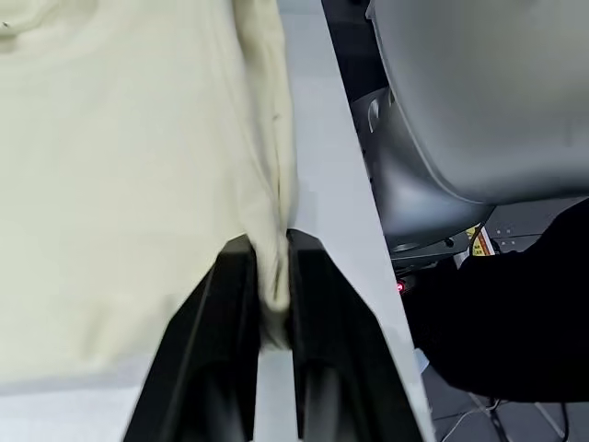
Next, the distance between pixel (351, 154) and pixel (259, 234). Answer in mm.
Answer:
About 101 millimeters
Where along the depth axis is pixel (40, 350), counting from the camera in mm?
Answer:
About 93 millimeters
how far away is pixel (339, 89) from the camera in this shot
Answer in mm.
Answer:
About 181 millimeters
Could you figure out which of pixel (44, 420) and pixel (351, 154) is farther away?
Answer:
Pixel (351, 154)
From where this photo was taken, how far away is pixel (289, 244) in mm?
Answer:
About 76 millimeters
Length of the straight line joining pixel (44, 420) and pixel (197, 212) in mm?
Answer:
About 96 millimeters
